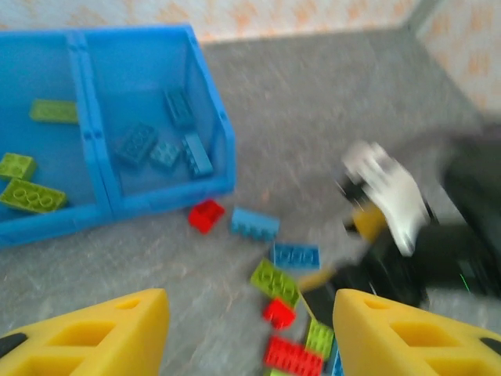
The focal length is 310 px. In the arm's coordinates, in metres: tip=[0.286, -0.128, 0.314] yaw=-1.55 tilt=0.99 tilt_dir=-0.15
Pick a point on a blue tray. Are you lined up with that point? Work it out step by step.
Blue tray: pixel (173, 197)
Where the gripper would land, going straight down: (187, 346)
Error right in the image ≈ -0.036 m
Error up in the image ≈ 0.161 m
Image right, in the arm's axes = (cos(yaw), sin(yaw)) = (cos(-1.55), sin(-1.55)) = (0.021, -1.000)
Image up, in the arm's axes = (-sin(yaw), cos(yaw)) = (1.000, 0.021)
Move = error right × image right + error up × image up = -0.036 × (0.021, -1.000) + 0.161 × (1.000, 0.021) = (0.160, 0.039) m
Goal = tip + move = (0.286, -0.128) + (0.160, 0.039) = (0.446, -0.089) m
Length of the move = √(0.160² + 0.039²) = 0.165 m
Lined up (within 0.02 m)? 0.165 ≥ 0.02, so no
